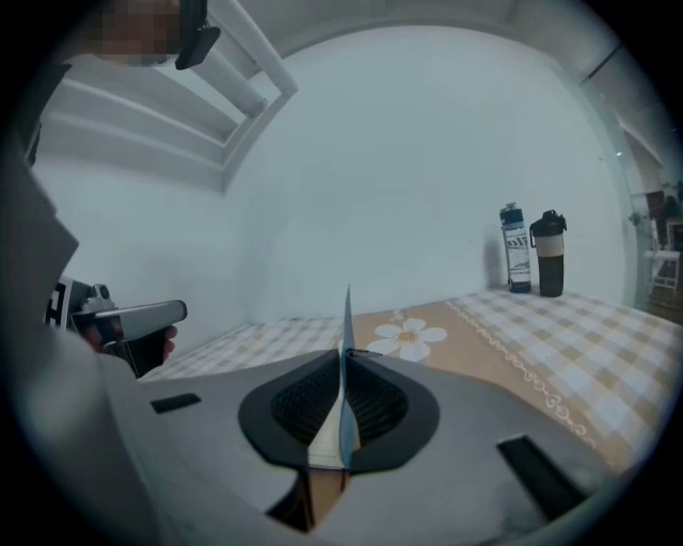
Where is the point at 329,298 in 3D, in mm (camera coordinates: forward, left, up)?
(584, 47, -106)

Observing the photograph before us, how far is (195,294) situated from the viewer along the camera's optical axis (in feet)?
1.696

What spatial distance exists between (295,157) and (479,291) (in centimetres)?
86.6

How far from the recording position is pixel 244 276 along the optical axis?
686 mm

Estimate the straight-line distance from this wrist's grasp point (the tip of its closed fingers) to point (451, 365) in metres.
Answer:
0.233

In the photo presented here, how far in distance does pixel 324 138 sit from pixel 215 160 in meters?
0.649

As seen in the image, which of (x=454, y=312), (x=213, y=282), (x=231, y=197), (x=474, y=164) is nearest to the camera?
(x=454, y=312)

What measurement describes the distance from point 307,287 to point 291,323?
0.152 meters

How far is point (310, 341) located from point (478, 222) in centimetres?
65.8

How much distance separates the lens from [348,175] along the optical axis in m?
0.530

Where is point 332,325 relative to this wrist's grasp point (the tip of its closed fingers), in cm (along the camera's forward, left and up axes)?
(39.8, 2.4, -13.1)

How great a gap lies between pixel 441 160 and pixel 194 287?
1052 millimetres

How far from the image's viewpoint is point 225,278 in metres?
0.667

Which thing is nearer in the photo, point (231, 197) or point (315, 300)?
point (315, 300)

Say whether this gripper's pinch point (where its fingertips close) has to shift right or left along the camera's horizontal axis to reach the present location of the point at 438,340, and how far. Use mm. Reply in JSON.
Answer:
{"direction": "right", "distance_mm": 204}

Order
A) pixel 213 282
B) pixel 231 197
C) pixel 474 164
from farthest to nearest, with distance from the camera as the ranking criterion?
pixel 231 197, pixel 213 282, pixel 474 164

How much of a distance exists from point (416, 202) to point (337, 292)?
416 millimetres

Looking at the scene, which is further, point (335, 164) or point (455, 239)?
point (335, 164)

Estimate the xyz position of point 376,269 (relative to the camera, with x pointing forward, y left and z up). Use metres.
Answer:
(0.534, -0.115, 0.000)

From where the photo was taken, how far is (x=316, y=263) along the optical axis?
58.7cm

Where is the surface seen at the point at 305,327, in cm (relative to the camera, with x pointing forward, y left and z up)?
(53.0, 12.5, -20.3)

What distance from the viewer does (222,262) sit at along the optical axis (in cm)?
66.4

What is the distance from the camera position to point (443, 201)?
460mm

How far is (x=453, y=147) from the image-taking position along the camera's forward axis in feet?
1.401

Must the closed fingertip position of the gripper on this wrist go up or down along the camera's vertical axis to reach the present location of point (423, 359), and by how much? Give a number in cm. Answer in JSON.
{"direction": "down", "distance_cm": 10.7}

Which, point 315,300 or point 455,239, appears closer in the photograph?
point 455,239

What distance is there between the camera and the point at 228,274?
68.8 centimetres
